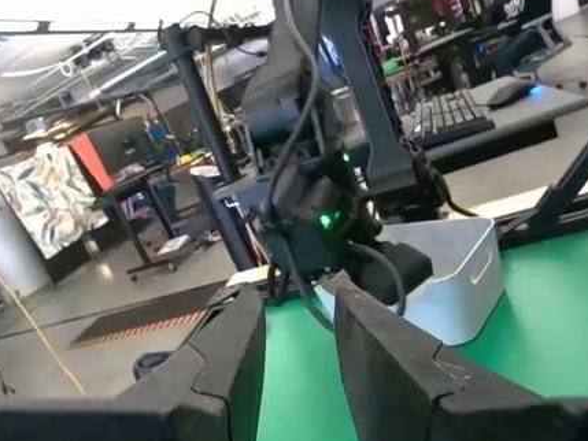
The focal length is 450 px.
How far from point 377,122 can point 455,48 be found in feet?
10.979

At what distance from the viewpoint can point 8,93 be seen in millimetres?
4766

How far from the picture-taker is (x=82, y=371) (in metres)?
2.921

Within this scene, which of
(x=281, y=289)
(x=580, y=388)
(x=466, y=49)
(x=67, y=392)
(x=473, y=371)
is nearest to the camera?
(x=473, y=371)

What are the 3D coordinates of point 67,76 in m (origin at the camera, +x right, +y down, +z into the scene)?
(-2.568, -1.643, 4.860)

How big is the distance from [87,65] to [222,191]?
4674mm

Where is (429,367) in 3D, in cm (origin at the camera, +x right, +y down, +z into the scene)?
(2.0, 2.2, 6.8)

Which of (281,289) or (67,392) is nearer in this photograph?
(281,289)

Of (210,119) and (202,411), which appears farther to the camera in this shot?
(210,119)

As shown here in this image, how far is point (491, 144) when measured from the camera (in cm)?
89.4

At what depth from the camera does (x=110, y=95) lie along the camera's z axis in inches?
196.70

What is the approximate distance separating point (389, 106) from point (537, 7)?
3758 millimetres

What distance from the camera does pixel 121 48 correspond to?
4916 millimetres

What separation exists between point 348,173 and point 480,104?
763 mm

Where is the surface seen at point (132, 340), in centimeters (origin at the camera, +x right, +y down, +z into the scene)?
(-116.5, 86.3, 309.2)

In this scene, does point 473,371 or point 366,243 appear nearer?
point 473,371

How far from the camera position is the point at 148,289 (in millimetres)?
3993

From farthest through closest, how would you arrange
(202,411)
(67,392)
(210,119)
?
(67,392) → (210,119) → (202,411)

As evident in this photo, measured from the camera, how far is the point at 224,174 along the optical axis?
113.7 centimetres

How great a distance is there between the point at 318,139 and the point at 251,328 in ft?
1.011

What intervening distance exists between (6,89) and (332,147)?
563.6 cm

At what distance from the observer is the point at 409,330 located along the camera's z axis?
82 mm

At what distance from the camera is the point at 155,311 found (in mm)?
3452
